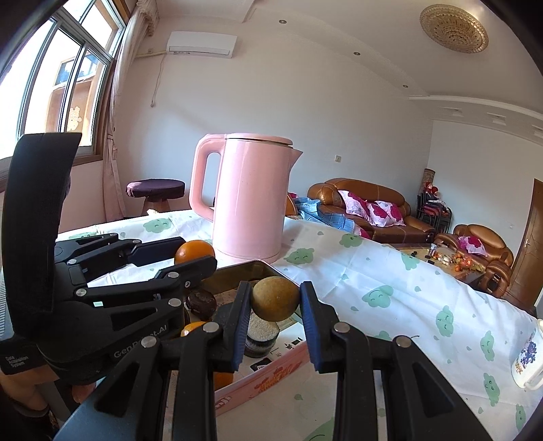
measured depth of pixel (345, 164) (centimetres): 283.6
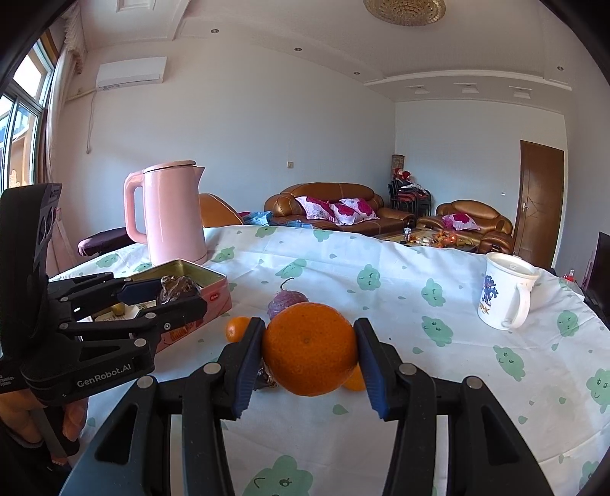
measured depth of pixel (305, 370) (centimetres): 9.0
